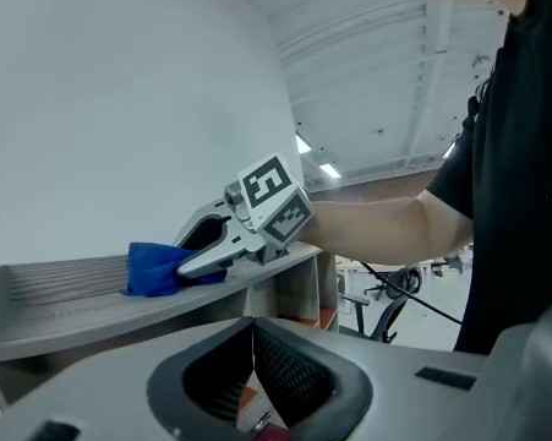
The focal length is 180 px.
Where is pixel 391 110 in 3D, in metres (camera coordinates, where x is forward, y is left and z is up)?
(2.400, -1.770, 1.644)

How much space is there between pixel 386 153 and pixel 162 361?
4858mm

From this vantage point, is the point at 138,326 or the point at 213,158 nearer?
the point at 138,326

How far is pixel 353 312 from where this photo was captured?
2587 millimetres

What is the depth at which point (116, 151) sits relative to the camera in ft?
0.736

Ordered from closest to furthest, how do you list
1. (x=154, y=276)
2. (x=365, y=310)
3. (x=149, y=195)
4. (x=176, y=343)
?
1. (x=176, y=343)
2. (x=154, y=276)
3. (x=149, y=195)
4. (x=365, y=310)

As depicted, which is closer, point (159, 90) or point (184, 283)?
point (184, 283)

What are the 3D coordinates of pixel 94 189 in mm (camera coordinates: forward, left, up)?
(193, 260, 49)

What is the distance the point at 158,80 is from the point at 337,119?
2.882 m

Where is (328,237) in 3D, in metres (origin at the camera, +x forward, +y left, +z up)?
(0.271, -0.078, -0.024)

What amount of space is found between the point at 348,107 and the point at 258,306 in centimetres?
280.2

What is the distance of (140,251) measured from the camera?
19.3cm

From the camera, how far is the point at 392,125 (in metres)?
2.797

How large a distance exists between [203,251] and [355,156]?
4449 millimetres

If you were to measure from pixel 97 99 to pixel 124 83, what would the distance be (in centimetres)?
6.9

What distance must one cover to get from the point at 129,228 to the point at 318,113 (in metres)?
2.811

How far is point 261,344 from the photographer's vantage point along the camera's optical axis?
0.093m

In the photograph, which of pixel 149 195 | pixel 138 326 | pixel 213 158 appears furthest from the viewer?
pixel 213 158

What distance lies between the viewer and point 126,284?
20.6 cm

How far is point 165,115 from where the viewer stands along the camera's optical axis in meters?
0.309

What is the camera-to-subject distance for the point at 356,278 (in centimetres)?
353.8

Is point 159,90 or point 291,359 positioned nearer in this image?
point 291,359

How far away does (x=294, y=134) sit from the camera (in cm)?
92.6
